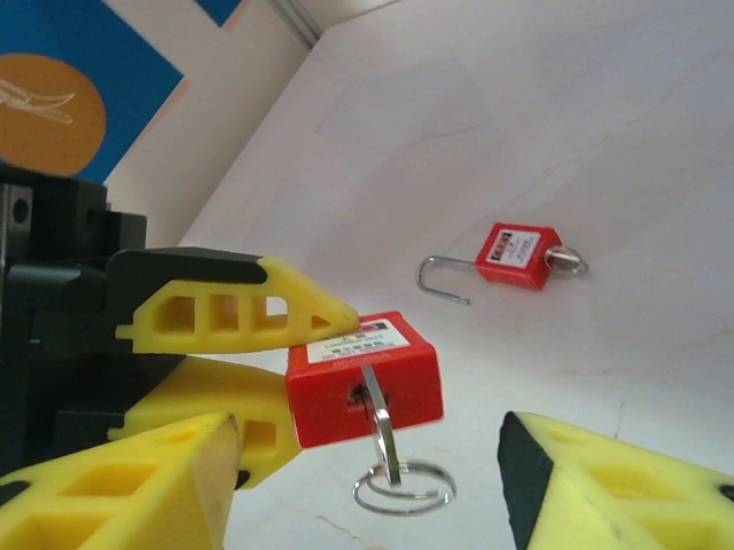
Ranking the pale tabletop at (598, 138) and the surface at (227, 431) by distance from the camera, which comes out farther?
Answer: The pale tabletop at (598, 138).
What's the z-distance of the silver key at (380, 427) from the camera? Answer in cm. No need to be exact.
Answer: Roughly 10 centimetres.
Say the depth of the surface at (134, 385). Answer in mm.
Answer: Roughly 134 millimetres.
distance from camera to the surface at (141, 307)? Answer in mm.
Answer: Roughly 111 millimetres.
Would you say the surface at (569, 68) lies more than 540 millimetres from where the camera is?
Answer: No.
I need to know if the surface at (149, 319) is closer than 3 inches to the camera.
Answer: No.
